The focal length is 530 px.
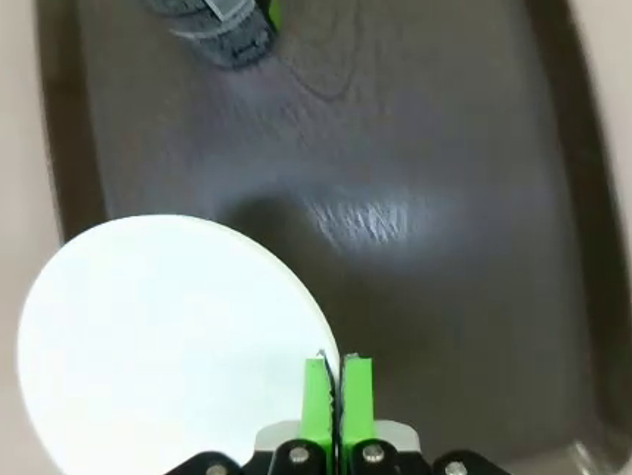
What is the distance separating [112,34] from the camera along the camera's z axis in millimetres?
274

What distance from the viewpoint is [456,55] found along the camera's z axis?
0.865 ft

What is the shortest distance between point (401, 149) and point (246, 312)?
0.478ft

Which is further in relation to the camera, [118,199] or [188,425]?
[118,199]

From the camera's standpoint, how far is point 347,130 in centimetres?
26.9

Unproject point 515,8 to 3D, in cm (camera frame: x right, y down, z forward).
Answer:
(10.8, -12.6, 26.0)

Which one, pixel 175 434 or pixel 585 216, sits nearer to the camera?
pixel 175 434

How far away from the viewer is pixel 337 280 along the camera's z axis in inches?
10.77

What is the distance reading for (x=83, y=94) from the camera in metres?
0.28

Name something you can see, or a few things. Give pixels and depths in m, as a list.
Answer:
- white bowl [171,349]: 0.163 m

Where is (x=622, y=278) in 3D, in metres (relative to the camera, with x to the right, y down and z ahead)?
(0.164, 0.022, 0.254)

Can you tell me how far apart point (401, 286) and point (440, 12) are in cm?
14.7

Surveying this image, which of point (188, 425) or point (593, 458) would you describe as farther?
point (593, 458)

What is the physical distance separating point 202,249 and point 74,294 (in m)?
0.05

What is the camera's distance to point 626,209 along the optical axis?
263mm

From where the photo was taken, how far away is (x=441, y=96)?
0.871 feet

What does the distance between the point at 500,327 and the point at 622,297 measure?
0.07 meters

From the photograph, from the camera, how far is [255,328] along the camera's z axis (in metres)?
0.16
